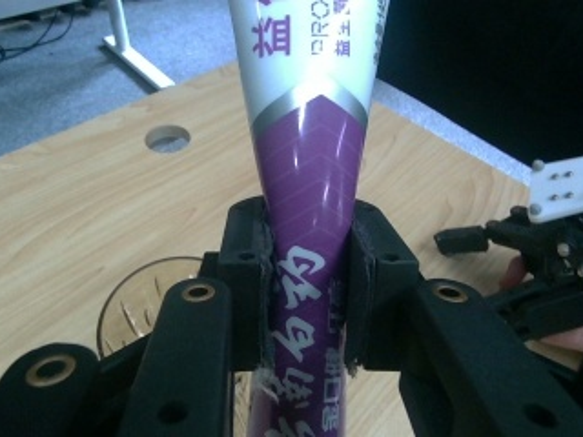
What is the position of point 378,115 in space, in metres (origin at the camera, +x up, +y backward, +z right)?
(0.129, -0.504, 0.108)

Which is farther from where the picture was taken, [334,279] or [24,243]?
[24,243]

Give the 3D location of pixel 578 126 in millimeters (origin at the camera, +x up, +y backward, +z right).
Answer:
(239, -1073, 742)

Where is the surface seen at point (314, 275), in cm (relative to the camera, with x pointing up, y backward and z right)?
(-1.3, -9.0, 0.5)

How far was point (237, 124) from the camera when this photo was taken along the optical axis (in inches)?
18.18

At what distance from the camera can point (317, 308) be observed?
91 millimetres

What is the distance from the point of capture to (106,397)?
0.202 ft

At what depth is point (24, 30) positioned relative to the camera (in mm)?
1657

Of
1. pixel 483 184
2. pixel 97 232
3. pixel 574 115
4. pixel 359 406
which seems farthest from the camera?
pixel 574 115

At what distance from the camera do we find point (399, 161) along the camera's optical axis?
0.450 metres

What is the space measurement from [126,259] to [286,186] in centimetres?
27.9

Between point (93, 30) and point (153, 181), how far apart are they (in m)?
1.751

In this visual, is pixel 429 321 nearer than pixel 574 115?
Yes

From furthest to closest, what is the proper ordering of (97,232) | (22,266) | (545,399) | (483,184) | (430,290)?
(483,184)
(97,232)
(22,266)
(430,290)
(545,399)

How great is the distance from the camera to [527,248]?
0.308m

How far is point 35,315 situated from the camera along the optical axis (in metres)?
0.283

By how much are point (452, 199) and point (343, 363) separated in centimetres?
36.4

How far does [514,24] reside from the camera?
3.505ft

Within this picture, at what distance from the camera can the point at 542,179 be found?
0.862ft

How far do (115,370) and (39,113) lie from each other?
1.557 meters

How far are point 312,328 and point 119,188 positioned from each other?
0.338 metres

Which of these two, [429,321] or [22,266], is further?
[22,266]
